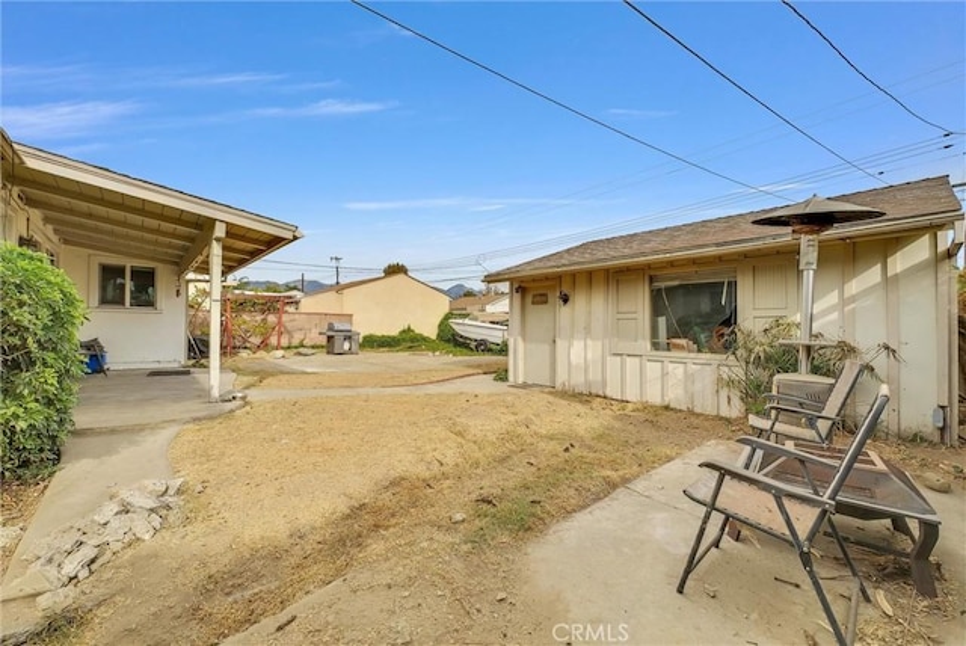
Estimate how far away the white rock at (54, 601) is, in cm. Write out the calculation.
Edges: (35, 604), (78, 591)
Actual span ~ 20.8 cm
Span in the image = sqrt((78 - 35)**2 + (604 - 591)**2) = 45 px
Focal length ~ 440 px
Distance = focal length * actual span / span in the image = 440 * 20.8 / 45 = 203.4 cm
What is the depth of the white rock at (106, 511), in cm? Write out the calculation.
Edges: (93, 522), (120, 502)
Actual span ~ 20.9 cm
Span in the image = sqrt((120 - 93)**2 + (522 - 502)**2) = 34 px
Distance = focal length * actual span / span in the image = 440 * 20.9 / 34 = 270.5 cm
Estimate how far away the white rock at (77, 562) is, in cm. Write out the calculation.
Edges: (90, 544), (66, 579)
Actual span ~ 22.1 cm
Span in the image = sqrt((90 - 66)**2 + (579 - 544)**2) = 42 px
Distance = focal length * actual span / span in the image = 440 * 22.1 / 42 = 231.5 cm
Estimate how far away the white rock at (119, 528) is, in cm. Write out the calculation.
Edges: (117, 514), (117, 541)
Actual span ~ 15.6 cm
Span in the image = 541 - 514 = 27 px
Distance = focal length * actual span / span in the image = 440 * 15.6 / 27 = 254.2 cm
